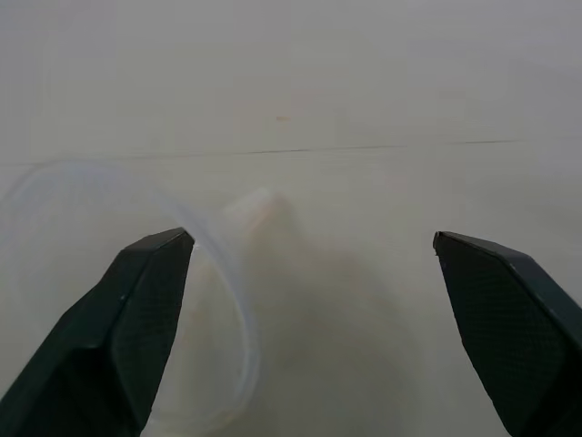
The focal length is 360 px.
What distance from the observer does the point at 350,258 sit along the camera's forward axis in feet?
0.419

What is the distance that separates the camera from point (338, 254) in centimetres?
13.0

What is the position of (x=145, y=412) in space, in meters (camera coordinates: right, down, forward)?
(-0.027, 0.036, 0.067)

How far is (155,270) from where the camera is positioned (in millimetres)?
71

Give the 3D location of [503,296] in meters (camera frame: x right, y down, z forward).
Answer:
(0.041, 0.015, 0.069)

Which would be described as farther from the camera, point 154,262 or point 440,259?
point 440,259

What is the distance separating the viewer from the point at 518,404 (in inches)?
2.52

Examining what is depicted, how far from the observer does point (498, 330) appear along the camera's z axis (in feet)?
0.231

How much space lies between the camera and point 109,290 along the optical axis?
0.062 meters

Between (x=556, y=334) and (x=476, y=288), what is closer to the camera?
(x=556, y=334)

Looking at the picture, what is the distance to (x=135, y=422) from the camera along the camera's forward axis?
6.3 cm

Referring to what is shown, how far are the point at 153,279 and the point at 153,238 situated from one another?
0.054 feet

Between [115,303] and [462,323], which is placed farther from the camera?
[462,323]

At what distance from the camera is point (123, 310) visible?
59 mm

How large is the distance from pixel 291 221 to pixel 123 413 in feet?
0.299

